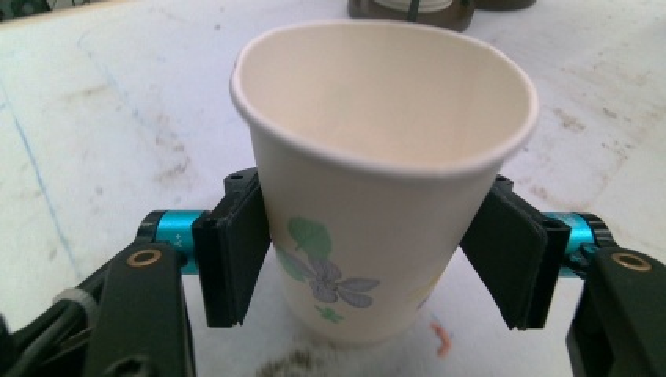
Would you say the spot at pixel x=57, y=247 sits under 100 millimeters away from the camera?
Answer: No
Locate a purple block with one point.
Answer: I don't see any purple block in this image.
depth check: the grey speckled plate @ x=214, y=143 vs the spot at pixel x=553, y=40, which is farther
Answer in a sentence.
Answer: I can't tell, because I don't see any grey speckled plate.
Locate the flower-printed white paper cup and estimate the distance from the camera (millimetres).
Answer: x=377, y=195, 58 millimeters
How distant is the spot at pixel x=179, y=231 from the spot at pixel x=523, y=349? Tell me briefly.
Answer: Somewhere around 114 millimeters.
